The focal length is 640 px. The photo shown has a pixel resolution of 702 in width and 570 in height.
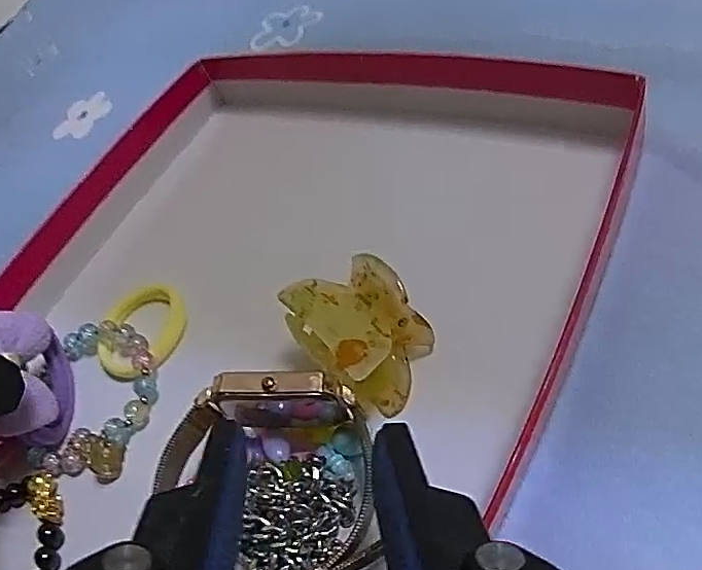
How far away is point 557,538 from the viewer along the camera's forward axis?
0.454 feet

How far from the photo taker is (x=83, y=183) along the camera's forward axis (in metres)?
0.257

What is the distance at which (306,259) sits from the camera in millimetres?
220

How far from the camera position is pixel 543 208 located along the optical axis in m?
0.199

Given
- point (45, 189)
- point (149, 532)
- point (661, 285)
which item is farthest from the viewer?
point (45, 189)

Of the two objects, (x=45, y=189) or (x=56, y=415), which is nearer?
(x=56, y=415)

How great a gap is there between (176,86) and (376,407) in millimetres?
196

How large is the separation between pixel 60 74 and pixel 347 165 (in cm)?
29.0

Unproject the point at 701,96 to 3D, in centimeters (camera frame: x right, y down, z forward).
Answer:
(13.2, -6.9, 20.3)

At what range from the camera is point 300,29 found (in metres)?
0.321

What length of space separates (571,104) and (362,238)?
0.289 ft

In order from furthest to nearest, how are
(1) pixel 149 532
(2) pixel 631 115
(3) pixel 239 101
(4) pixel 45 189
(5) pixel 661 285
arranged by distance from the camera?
(4) pixel 45 189, (3) pixel 239 101, (2) pixel 631 115, (5) pixel 661 285, (1) pixel 149 532

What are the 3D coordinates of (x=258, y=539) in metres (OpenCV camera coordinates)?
(-0.022, 0.063, 0.146)

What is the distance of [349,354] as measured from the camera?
0.161 meters

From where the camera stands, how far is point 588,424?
0.504ft

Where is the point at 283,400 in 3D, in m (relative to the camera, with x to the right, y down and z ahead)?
(-0.016, 0.028, 0.153)

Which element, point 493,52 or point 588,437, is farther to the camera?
point 493,52

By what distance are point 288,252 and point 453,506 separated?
0.145 meters

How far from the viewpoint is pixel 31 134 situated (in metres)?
0.369

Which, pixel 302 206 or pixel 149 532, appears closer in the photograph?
pixel 149 532

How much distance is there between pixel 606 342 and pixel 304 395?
84 mm

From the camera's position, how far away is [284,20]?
13.11 inches

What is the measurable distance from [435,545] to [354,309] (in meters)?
0.091
